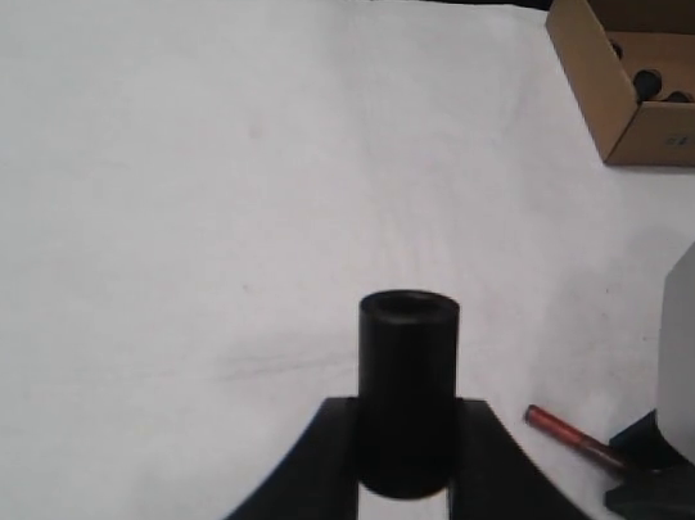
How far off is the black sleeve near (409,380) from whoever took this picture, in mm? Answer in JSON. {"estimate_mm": 109}
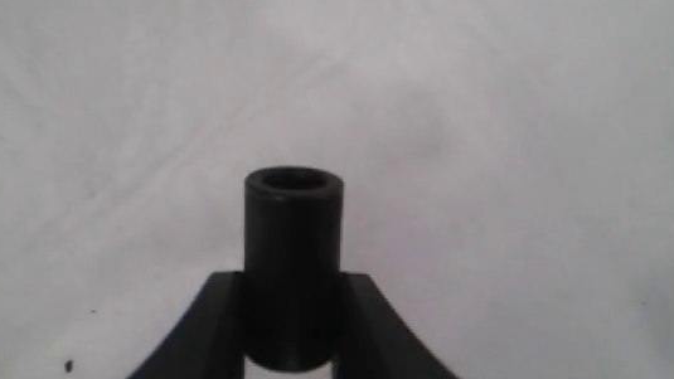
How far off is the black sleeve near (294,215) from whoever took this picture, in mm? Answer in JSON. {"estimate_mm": 108}
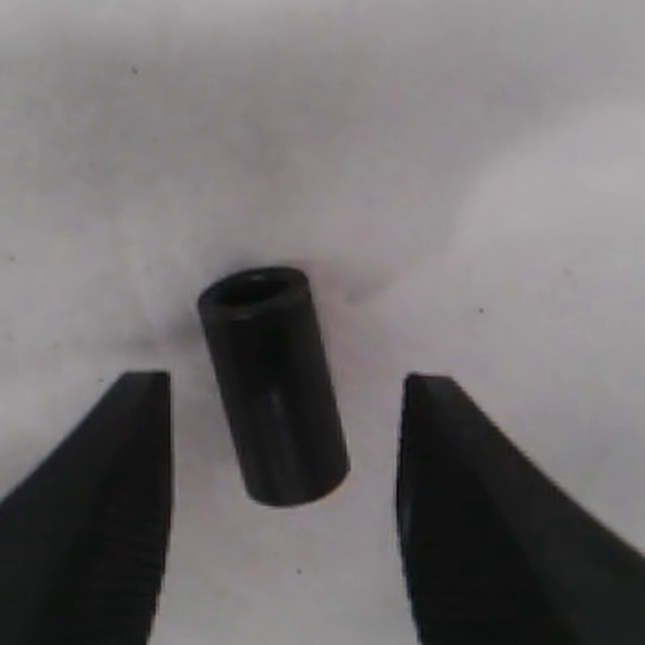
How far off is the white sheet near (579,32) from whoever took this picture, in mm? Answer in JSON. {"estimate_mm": 159}
